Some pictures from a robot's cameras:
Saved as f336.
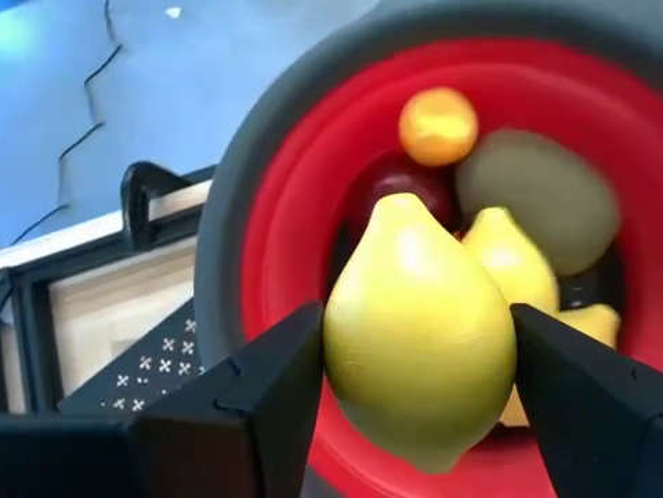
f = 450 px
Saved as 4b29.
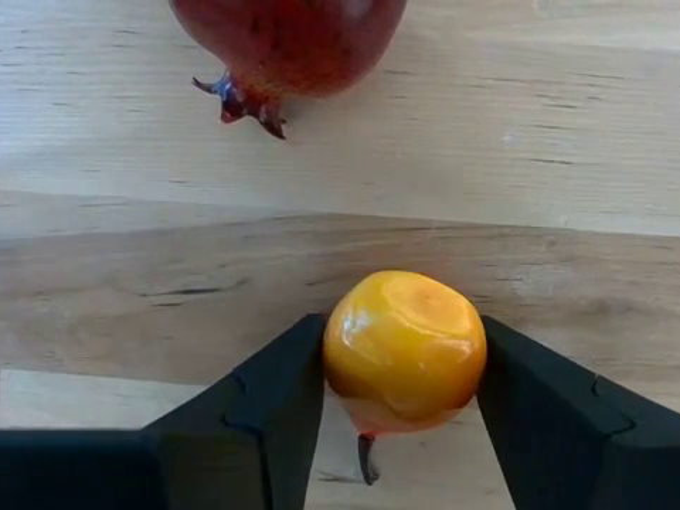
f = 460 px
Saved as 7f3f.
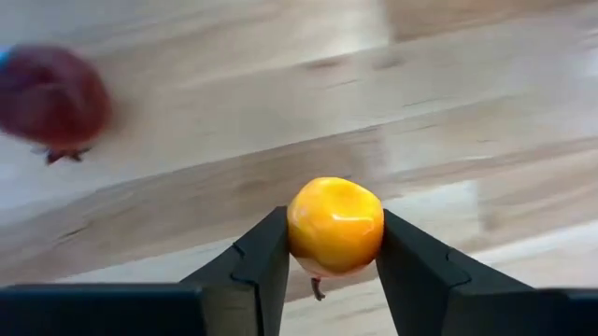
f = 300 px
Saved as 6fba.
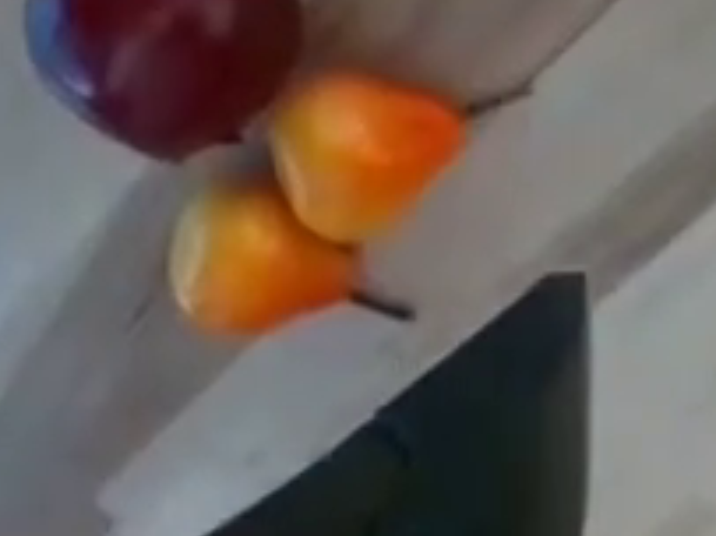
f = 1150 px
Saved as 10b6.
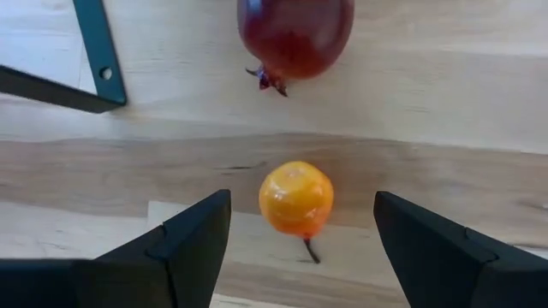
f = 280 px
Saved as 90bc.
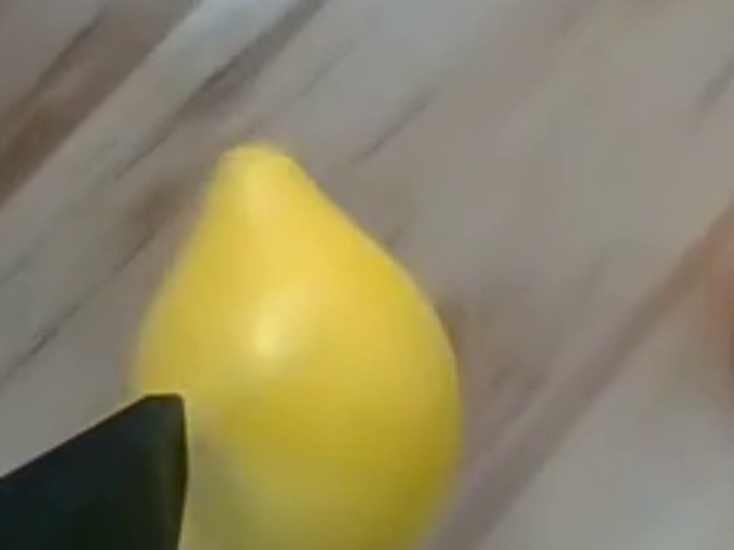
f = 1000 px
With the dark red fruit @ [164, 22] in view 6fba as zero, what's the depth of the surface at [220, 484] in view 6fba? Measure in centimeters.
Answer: The surface at [220, 484] in view 6fba sits 8.1 centimeters further back.
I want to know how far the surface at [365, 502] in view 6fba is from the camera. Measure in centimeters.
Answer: I'd estimate 6.8 centimeters.
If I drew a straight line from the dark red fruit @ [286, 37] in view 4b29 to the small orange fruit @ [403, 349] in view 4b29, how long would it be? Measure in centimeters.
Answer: Close to 5.4 centimeters.
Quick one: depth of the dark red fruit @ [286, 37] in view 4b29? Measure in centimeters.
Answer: I'd estimate 7.3 centimeters.
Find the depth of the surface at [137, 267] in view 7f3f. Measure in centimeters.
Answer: 16.8 centimeters.
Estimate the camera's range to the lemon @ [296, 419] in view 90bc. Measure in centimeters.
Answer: That's 12.0 centimeters.
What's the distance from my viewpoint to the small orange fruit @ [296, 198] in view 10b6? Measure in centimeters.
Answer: Looks like 11.3 centimeters.
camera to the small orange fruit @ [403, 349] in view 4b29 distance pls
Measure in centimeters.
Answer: That's 7.8 centimeters.
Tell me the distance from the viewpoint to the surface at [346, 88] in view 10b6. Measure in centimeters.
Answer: 13.6 centimeters from the camera.
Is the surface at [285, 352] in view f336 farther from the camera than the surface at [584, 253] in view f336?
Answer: no
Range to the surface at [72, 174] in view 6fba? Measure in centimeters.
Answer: It's 27.0 centimeters away.
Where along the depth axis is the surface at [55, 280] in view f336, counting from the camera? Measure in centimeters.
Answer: Maybe 42.2 centimeters.
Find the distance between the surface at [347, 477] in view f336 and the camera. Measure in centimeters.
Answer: About 15.5 centimeters.
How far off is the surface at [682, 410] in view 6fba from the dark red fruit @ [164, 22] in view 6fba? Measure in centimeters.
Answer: It's about 13.2 centimeters.
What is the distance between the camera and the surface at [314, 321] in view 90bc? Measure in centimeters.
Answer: The depth is 12.1 centimeters.
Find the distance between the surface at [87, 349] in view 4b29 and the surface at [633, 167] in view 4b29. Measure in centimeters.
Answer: Somewhere around 13.5 centimeters.
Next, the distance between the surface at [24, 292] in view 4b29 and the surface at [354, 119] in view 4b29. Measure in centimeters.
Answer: That's roughly 9.1 centimeters.
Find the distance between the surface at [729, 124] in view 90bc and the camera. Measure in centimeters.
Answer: 17.5 centimeters.
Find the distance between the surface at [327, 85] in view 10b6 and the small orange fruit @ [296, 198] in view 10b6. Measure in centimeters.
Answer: About 6.0 centimeters.
